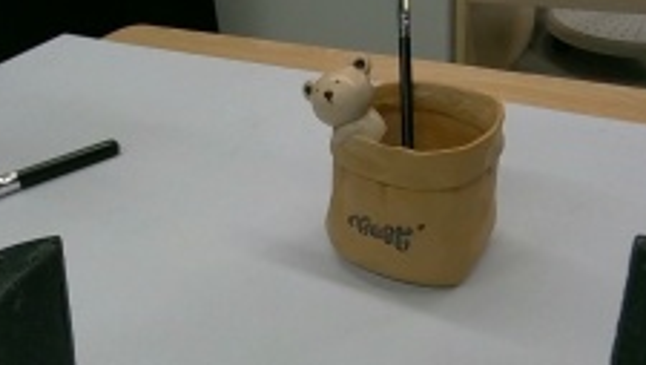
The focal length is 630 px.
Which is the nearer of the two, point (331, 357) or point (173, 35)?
point (331, 357)

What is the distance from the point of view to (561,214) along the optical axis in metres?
0.341

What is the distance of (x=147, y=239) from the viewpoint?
1.172 feet

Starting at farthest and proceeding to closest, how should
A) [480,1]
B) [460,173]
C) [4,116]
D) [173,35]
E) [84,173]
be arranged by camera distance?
[480,1] → [173,35] → [4,116] → [84,173] → [460,173]

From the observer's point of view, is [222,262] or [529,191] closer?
[222,262]

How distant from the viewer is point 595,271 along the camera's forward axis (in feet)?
0.984

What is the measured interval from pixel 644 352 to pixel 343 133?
0.642 feet

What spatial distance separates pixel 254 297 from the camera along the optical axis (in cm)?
30.7

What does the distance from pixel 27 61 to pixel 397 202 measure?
524mm

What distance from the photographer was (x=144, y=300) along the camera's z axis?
0.312 meters

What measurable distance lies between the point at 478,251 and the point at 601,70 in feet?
5.816

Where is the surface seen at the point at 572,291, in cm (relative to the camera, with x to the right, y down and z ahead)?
(11.4, 5.1, 29.0)

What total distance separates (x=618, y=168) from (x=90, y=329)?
1.003 ft

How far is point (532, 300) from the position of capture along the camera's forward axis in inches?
11.33

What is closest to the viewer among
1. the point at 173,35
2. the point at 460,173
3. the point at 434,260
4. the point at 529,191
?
the point at 460,173

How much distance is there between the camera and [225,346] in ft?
0.919

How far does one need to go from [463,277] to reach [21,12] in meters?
1.303

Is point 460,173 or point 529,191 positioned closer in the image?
point 460,173

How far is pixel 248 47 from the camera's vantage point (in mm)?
666

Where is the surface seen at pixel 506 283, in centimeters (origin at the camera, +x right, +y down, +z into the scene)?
(8.7, 4.8, 29.9)

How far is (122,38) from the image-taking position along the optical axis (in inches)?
28.77

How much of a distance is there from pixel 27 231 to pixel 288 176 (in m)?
0.167

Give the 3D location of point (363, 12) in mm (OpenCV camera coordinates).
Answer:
(102, -443, 1684)
